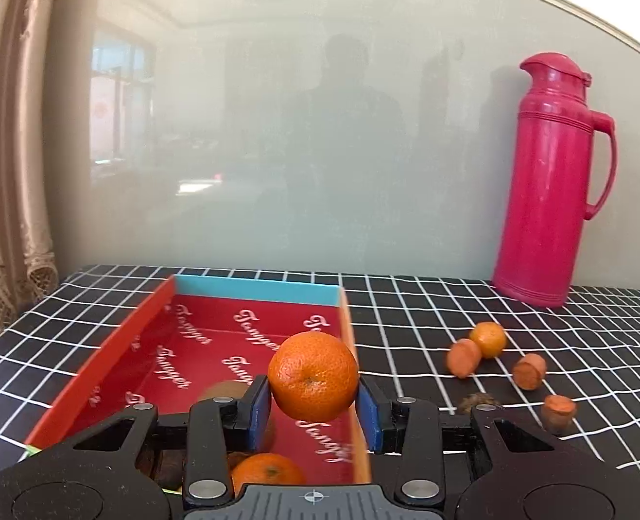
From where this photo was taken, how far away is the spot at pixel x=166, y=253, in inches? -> 22.6 inches.
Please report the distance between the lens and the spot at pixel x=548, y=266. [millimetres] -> 460 millimetres.
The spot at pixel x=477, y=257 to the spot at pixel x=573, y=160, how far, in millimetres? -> 238 millimetres.
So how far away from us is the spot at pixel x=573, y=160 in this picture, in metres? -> 0.415 metres.
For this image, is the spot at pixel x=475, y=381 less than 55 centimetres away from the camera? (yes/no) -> Yes.
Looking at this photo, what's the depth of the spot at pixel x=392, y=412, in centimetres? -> 9.8 centimetres.
